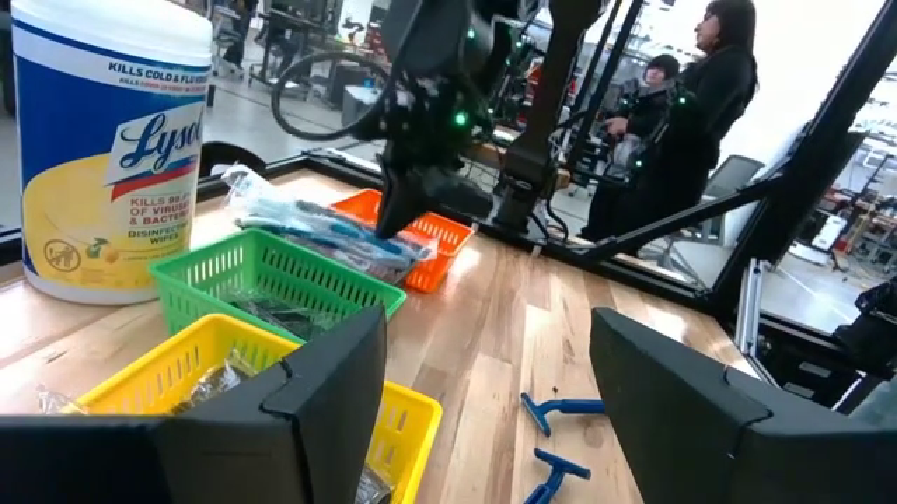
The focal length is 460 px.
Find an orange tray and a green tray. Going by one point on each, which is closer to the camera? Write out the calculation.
Orange tray: at (437, 224), depth ≈ 60.0 cm
Green tray: at (254, 261), depth ≈ 40.2 cm
Compare the depths: 40.2 < 60.0
Closer to the camera: green tray
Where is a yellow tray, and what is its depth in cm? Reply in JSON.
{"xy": [150, 385], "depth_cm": 23.6}
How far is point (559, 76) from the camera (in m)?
0.623
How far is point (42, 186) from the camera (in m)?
0.290
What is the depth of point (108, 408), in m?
0.213
